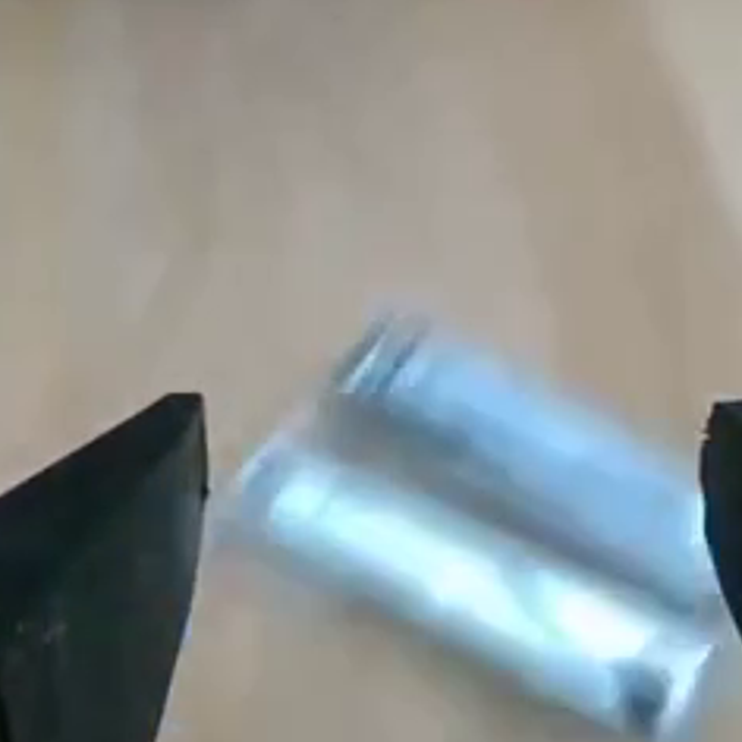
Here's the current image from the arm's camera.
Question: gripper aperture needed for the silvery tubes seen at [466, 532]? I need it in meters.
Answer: I'd say 0.049m.

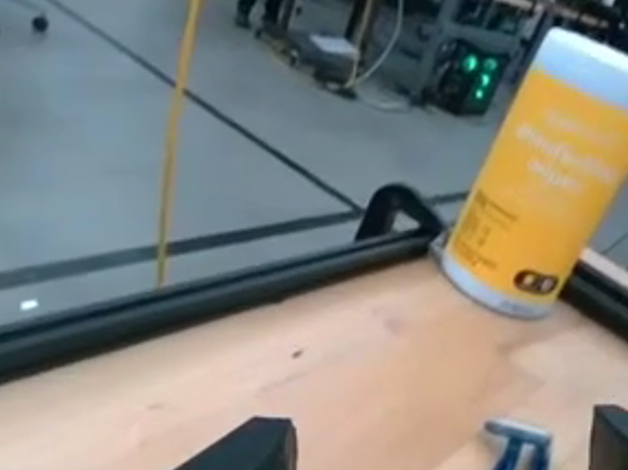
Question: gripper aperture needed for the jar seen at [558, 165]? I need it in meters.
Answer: I'd say 0.101m.

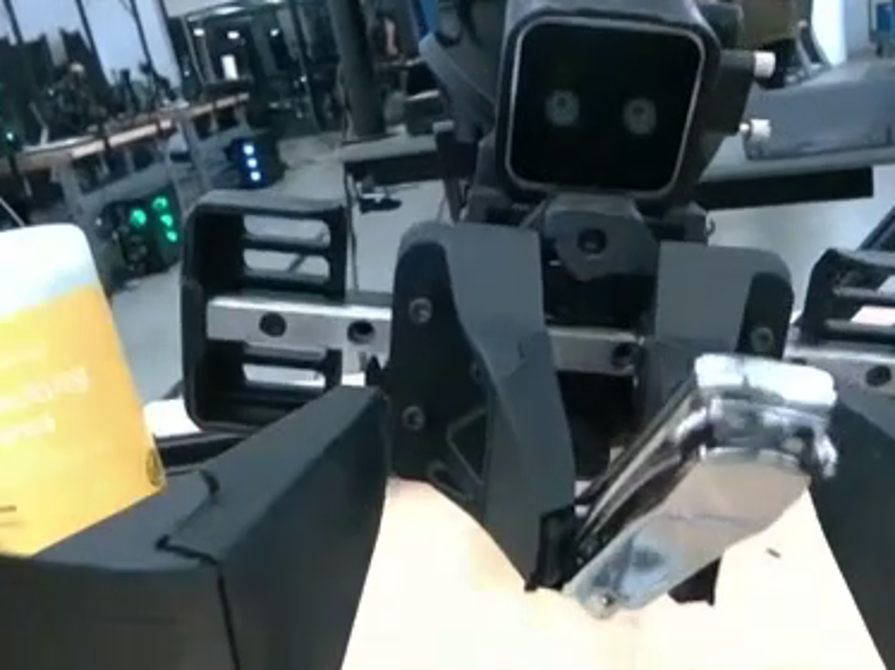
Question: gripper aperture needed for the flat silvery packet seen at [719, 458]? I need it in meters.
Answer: I'd say 0.017m.

